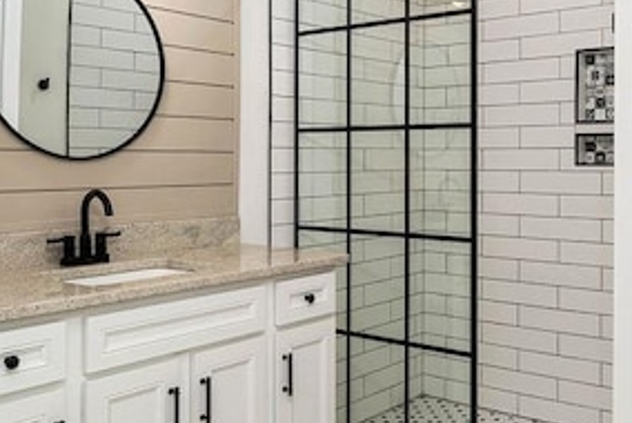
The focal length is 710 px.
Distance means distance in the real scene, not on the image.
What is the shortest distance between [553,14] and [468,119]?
1.10 meters

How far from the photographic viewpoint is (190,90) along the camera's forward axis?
9.38 feet

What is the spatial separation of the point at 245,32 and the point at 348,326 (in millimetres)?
1331

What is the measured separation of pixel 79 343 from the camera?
1982mm

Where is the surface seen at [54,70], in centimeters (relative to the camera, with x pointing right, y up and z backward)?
(-86, 48, -250)

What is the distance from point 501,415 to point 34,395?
244cm

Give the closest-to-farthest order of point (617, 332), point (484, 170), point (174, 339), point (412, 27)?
point (617, 332) < point (174, 339) < point (412, 27) < point (484, 170)

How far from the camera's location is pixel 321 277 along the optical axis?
2663 millimetres

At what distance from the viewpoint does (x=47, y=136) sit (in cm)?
249

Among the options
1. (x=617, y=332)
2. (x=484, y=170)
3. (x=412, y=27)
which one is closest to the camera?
(x=617, y=332)

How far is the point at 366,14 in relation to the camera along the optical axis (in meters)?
2.96

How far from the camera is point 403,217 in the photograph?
290 cm

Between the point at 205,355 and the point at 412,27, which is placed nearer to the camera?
the point at 205,355

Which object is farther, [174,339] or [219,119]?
[219,119]

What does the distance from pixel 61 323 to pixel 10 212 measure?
0.65 metres

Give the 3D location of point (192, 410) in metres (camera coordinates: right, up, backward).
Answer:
(-0.35, -0.59, -2.23)

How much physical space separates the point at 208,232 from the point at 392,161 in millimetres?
796

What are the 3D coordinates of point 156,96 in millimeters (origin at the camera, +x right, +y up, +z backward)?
(-581, 436, -2739)

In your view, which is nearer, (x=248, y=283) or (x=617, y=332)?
(x=617, y=332)

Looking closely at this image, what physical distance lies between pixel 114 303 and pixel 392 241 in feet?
4.14

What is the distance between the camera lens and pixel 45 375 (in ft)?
6.27

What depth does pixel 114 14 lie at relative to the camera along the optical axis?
2621mm

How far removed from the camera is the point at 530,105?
3.43m
